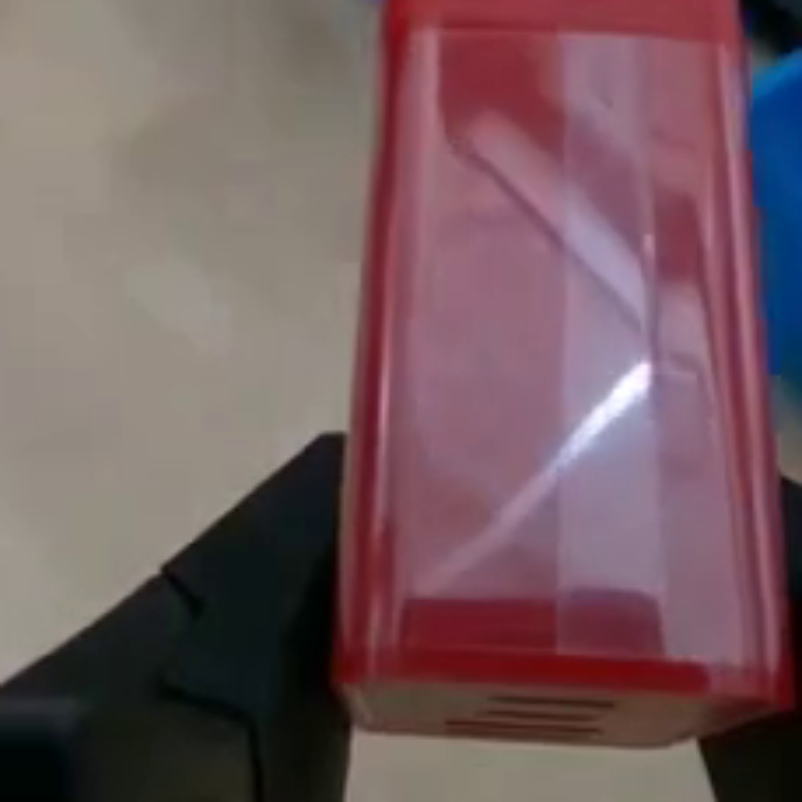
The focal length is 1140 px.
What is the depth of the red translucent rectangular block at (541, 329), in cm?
7.1
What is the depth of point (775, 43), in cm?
34.3
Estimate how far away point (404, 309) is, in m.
0.071
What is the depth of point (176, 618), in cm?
6.7
